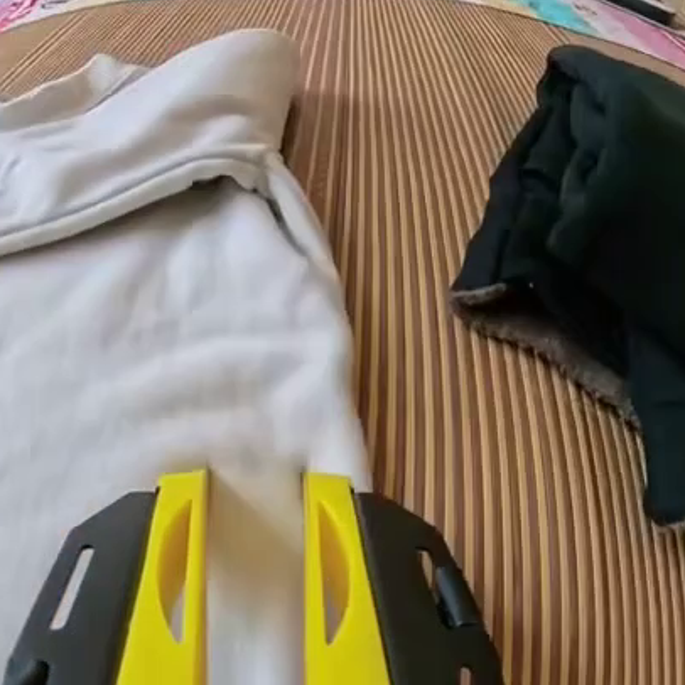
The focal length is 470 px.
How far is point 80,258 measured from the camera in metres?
0.271

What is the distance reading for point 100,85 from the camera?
44.1 centimetres

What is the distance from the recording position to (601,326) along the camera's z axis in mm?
238

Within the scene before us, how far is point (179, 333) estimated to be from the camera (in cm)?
23.2

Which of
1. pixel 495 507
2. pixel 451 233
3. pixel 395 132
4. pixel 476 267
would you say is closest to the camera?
pixel 495 507

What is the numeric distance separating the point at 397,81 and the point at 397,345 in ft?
1.114

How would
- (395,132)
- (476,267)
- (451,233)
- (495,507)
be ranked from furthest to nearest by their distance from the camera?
(395,132), (451,233), (476,267), (495,507)

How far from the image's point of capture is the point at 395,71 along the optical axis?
477 millimetres

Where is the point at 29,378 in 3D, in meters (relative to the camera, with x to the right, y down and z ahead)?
(-0.164, 0.011, 0.218)

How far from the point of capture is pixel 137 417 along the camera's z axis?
0.202m

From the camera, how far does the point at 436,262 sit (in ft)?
0.951

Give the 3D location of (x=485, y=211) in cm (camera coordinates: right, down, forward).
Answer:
(9.8, -9.3, 33.0)

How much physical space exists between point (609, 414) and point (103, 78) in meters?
0.544

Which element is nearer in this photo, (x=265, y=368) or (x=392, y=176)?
(x=265, y=368)

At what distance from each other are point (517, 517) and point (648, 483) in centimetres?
6.7

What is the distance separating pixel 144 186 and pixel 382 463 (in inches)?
8.86

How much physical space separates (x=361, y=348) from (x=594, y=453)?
0.130 metres

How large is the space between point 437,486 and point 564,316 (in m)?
0.111

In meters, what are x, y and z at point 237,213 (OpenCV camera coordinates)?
(-0.060, -0.079, 0.284)

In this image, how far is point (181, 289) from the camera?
0.824 feet

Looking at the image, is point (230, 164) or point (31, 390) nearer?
point (31, 390)

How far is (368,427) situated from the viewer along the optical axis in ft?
0.705

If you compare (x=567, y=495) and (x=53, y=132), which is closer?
(x=567, y=495)
